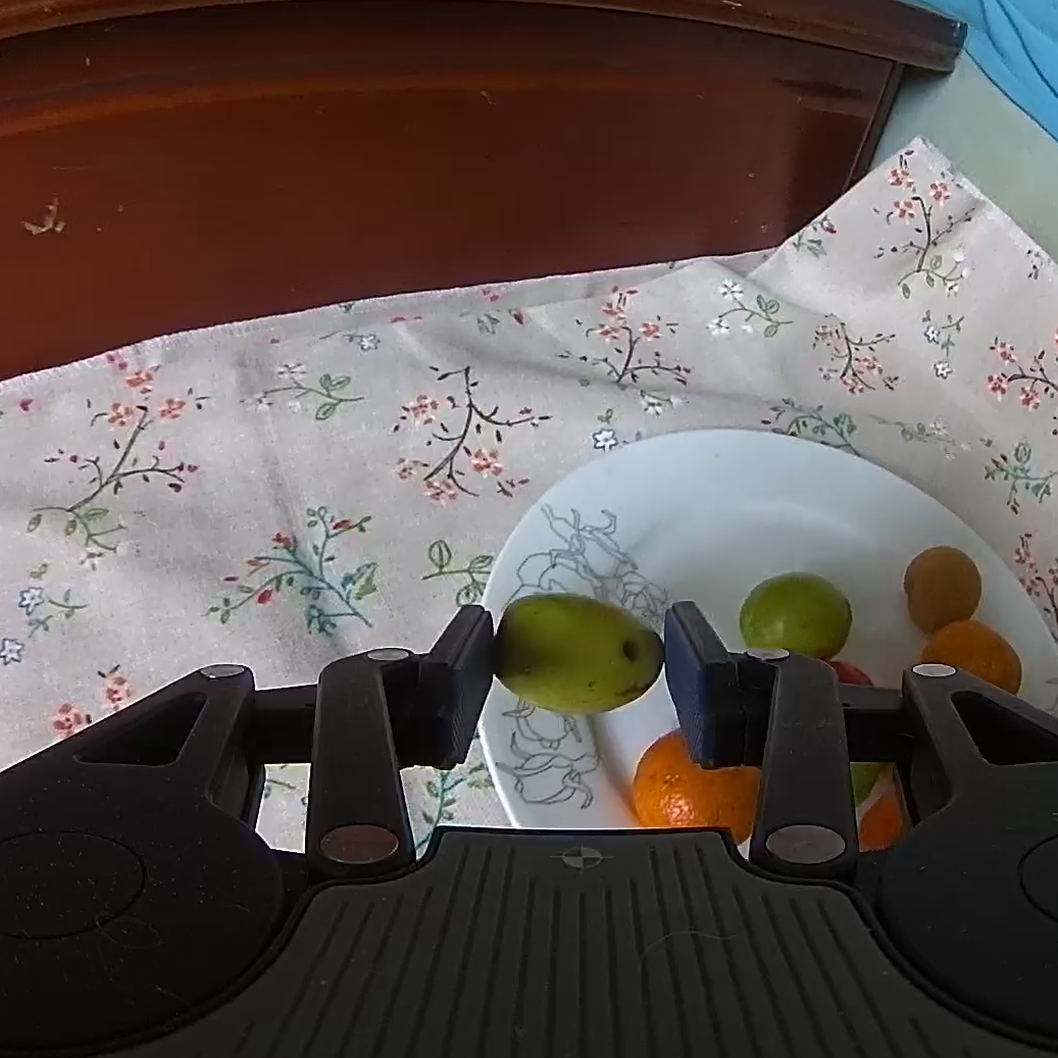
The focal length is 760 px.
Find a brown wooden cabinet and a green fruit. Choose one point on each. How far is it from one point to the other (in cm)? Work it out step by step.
Brown wooden cabinet: pixel (378, 141), depth ≈ 24.6 cm
Green fruit: pixel (580, 652), depth ≈ 14.4 cm
Offset across the image ≈ 16.2 cm
Depth offset = 24.6 - 14.4 = 10.2 cm
Total distance = √(offset across the image² + depth offset²) = √(16.2² + 10.2²) = 19.1 cm
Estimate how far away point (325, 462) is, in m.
0.24
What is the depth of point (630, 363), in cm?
32.0
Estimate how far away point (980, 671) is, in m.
0.20
